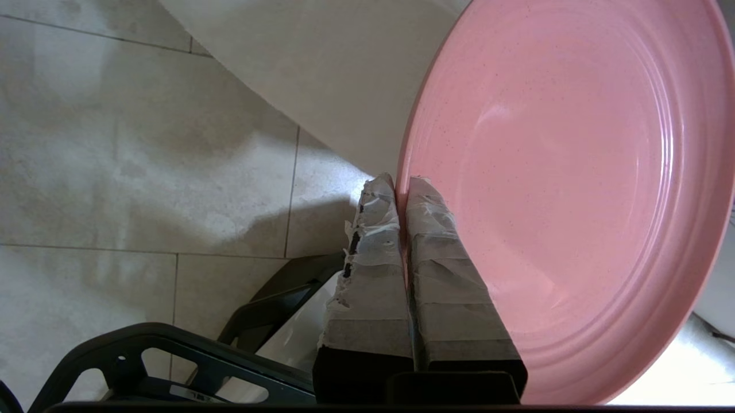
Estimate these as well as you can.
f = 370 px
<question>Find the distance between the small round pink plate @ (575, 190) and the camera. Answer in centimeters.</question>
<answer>18.9</answer>
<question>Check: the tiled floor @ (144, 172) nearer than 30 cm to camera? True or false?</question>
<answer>False</answer>
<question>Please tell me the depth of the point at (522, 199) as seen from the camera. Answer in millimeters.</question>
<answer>181</answer>
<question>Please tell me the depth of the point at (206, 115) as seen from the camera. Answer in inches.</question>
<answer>24.2</answer>
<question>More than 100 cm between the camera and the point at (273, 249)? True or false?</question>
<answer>False</answer>
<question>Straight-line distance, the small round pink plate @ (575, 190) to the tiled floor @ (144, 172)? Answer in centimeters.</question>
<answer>63.0</answer>
